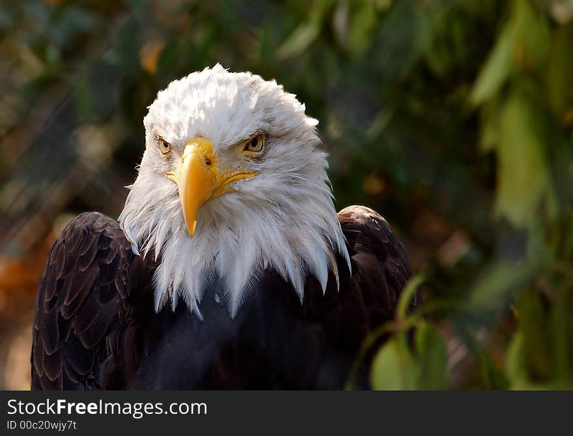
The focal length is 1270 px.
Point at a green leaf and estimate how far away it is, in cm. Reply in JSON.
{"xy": [521, 161], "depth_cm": 82.7}
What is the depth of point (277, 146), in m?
0.792
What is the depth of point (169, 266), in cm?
78.0
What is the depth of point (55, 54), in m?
1.042
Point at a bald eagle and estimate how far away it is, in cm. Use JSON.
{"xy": [218, 257], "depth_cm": 78.5}
